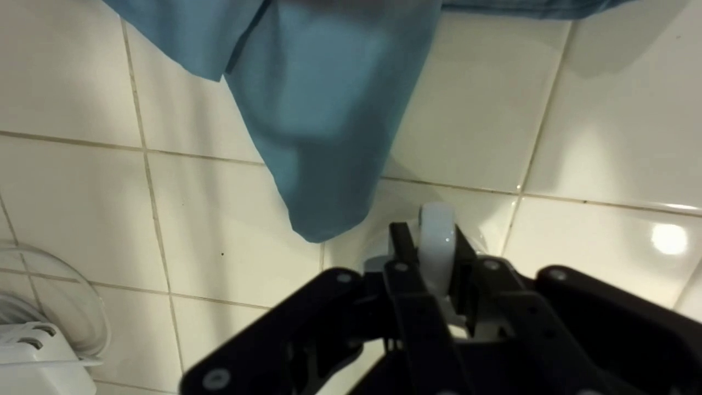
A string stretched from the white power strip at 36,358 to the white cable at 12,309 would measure 0.06m.
